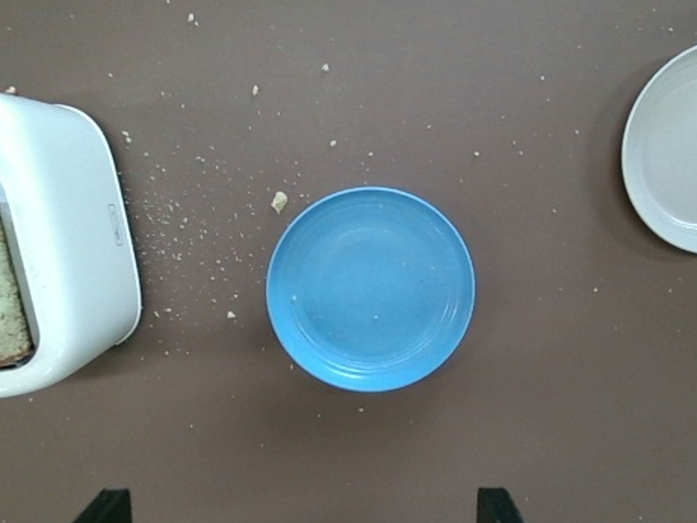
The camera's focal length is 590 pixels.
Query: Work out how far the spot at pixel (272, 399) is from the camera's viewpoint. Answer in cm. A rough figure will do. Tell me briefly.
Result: Close to 59 centimetres.
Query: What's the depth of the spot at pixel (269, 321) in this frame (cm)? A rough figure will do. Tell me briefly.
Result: Somewhere near 58 centimetres.
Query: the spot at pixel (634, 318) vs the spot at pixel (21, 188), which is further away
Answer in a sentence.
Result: The spot at pixel (634, 318) is further away.
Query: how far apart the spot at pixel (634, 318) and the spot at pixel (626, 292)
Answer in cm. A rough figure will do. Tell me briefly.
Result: ~3 centimetres
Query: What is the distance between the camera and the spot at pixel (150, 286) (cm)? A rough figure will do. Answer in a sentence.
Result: The camera is 57 centimetres from the spot at pixel (150, 286).
